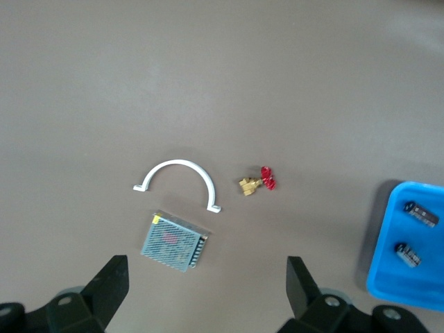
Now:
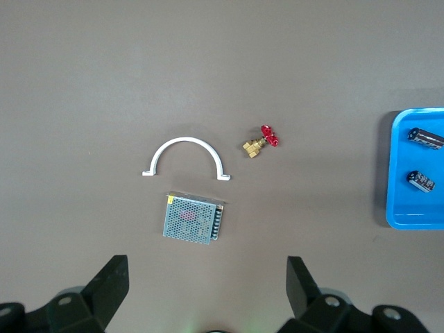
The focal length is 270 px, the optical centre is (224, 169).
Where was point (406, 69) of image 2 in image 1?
[415, 142]
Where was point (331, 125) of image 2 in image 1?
[331, 180]
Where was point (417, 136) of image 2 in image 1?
[413, 209]
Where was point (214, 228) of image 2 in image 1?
[193, 256]
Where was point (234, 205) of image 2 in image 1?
[218, 237]
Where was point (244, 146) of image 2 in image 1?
[240, 183]
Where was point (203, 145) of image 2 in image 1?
[200, 172]
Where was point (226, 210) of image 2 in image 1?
[209, 241]
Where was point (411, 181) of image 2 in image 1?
[398, 252]
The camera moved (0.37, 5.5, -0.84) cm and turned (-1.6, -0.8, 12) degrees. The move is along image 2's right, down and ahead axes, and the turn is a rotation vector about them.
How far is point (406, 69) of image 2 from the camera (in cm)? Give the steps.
Same point in image 1: (415, 142)
Lens distortion: small
Corrected for the turn = (415, 142) rotated by (1.6, 0.8, -12) degrees = (411, 94)
Parallax in y = 94 - 69 = 25 px
Pixels from centre = 94 - 169 = -75 px
Depth = (focal length × move down - pixels from centre × move ahead) / parallax = (270 × 5.5 - (-75) × (-0.84)) / 25 = (1485 - 63) / 25 = 1422 / 25 = 56.9 cm
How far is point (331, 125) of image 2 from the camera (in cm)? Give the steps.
Same point in image 1: (331, 180)
Lens distortion: small
Corrected for the turn = (331, 180) rotated by (1.6, 0.8, -12) degrees = (335, 150)
Parallax in y = 150 - 125 = 25 px
Pixels from centre = 150 - 169 = -19 px
Depth = (focal length × move down - pixels from centre × move ahead) / parallax = (270 × 5.5 - (-19) × (-0.84)) / 25 = (1485 - 15.96) / 25 = 1469.04 / 25 = 58.8 cm
